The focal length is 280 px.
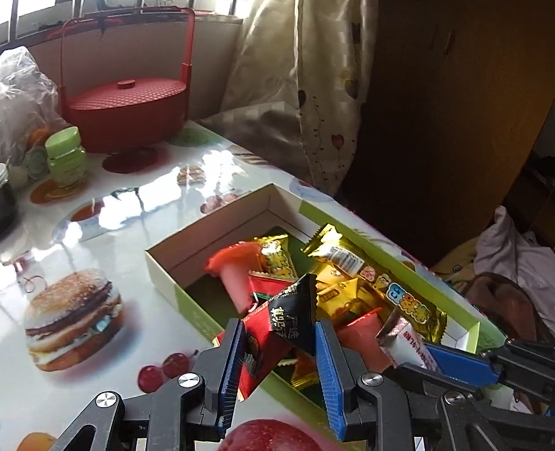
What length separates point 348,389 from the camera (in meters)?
0.07

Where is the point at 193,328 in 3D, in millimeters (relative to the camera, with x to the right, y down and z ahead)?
(-61, 73, 183)

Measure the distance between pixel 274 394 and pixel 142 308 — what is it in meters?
0.12

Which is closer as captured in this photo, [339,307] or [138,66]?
[339,307]

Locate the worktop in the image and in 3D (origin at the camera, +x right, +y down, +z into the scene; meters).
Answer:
[52,242], at (-0.226, 0.009, 0.212)

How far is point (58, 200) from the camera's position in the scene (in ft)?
0.85

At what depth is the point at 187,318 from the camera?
0.607 ft

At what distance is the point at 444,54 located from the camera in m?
0.62

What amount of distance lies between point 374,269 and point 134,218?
23.2 centimetres

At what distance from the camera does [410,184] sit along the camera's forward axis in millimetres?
876

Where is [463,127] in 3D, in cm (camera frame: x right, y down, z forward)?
(57.5, -32.4, 69.0)

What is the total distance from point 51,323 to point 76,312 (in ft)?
0.08

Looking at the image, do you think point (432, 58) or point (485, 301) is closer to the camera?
point (485, 301)

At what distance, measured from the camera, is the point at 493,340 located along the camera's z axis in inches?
8.52

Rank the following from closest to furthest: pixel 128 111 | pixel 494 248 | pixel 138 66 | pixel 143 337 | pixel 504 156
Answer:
pixel 143 337 < pixel 128 111 < pixel 138 66 < pixel 504 156 < pixel 494 248

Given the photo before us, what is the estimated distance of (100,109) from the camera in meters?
0.31

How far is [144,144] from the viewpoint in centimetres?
38.0

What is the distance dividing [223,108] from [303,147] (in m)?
0.25
